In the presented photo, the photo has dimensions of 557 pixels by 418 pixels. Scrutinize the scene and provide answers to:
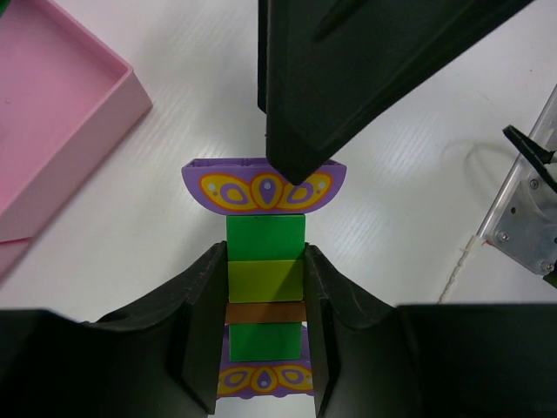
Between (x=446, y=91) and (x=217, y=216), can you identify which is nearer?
(x=217, y=216)

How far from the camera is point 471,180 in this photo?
340 mm

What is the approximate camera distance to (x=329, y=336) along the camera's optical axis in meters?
0.073

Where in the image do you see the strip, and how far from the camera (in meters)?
[265, 261], 0.138 meters

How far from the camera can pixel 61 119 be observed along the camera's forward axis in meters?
0.270

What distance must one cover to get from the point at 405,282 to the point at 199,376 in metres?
0.275

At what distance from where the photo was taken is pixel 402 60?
6.9 cm

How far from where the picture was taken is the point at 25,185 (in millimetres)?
206

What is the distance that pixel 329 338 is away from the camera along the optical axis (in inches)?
2.87

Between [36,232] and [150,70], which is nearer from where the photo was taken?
[36,232]

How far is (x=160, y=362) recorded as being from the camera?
6.3cm

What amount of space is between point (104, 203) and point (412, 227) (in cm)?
27.7

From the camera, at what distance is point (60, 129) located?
270 mm

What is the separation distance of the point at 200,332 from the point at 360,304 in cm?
4.4

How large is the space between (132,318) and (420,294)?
0.312 m

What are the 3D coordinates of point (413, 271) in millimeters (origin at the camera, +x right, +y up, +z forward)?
(128, -60, 328)

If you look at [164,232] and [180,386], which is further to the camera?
[164,232]

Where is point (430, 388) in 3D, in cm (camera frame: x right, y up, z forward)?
(1.4, -1.7, 3.3)

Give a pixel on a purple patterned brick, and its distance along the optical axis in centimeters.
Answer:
(264,187), 12.9 centimeters
